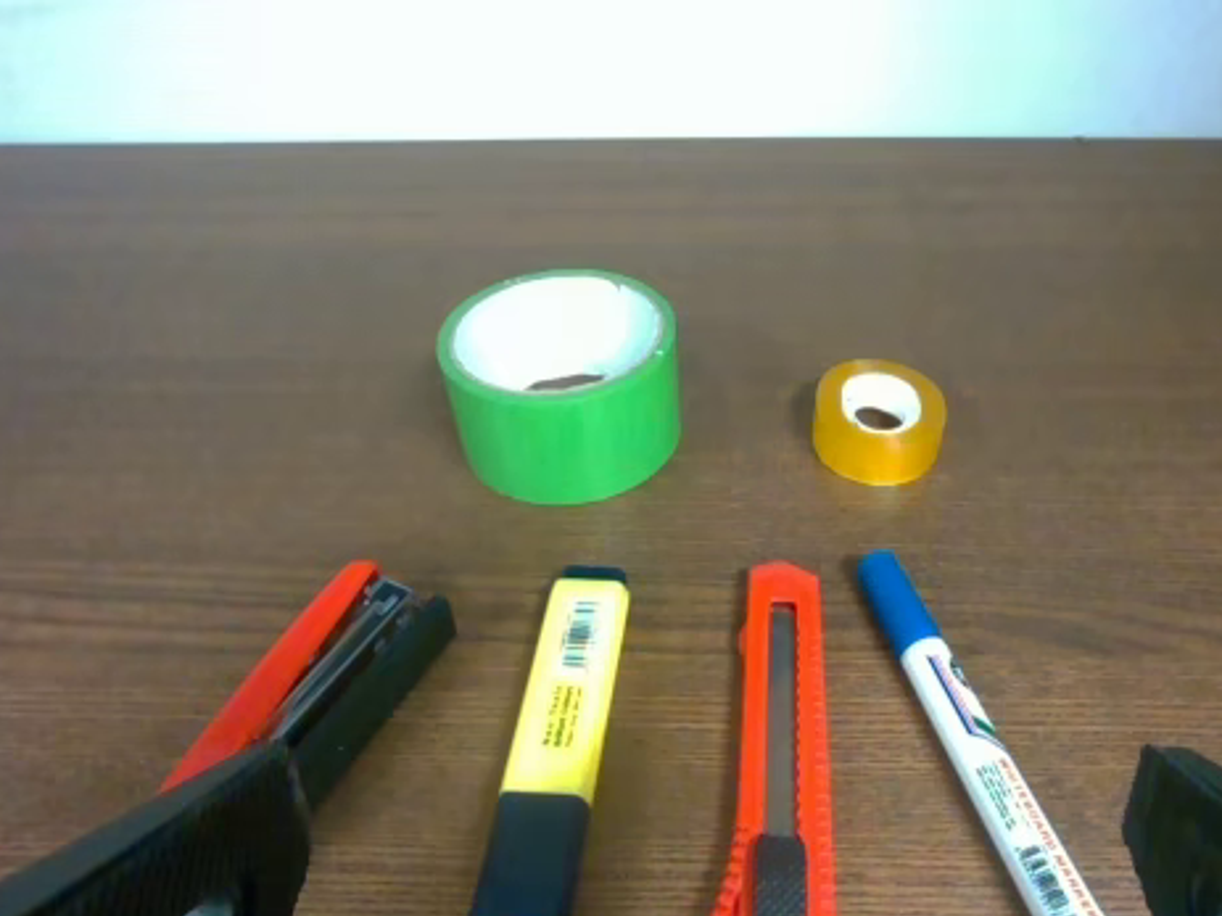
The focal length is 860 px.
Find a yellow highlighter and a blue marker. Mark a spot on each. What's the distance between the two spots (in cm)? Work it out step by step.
Yellow highlighter: at (555, 753), depth ≈ 23.5 cm
Blue marker: at (983, 753), depth ≈ 23.6 cm
Difference across the image ≈ 11.8 cm
Depth difference = 23.6 - 23.5 = 0.1 cm
Straight-line distance = √(difference across the image² + depth difference²) = √(11.8² + 0.1²) = 11.8 cm
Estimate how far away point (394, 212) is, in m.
0.506
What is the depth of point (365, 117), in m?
0.573
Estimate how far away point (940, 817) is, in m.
0.237
